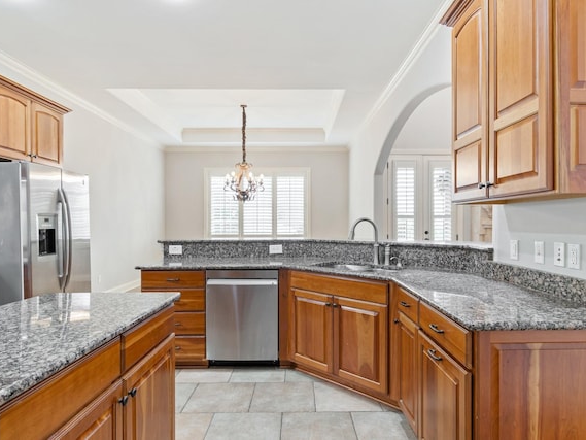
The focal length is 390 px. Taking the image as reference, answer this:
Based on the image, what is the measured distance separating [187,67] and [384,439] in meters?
3.44

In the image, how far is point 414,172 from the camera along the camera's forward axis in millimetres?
6366

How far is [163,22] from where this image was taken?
114 inches

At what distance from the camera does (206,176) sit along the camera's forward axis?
8.03 metres

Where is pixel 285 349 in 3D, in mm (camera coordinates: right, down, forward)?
(-58, 1063, 3204)

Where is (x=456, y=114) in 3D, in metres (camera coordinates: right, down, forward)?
(0.88, -0.57, 2.10)

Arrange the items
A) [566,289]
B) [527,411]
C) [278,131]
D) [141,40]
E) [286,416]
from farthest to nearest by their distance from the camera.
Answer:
[278,131]
[141,40]
[286,416]
[566,289]
[527,411]

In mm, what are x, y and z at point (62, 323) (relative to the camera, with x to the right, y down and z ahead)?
(-769, 343, 1315)

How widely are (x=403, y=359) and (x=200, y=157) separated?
665 centimetres

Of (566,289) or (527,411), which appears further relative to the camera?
(566,289)

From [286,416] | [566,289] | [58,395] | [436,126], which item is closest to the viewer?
[58,395]

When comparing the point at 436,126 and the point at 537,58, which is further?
the point at 436,126

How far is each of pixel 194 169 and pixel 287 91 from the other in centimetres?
353

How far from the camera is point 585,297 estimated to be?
5.15 ft

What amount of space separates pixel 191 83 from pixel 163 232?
14.6 feet

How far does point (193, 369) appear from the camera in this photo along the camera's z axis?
325 cm

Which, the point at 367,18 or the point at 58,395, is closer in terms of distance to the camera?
the point at 58,395

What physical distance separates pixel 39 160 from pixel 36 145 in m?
0.12

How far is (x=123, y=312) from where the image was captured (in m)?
1.47

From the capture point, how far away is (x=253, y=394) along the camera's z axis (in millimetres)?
2784

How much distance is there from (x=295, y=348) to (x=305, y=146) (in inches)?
212

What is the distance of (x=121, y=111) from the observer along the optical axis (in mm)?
5332

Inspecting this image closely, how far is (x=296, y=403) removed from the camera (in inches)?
104
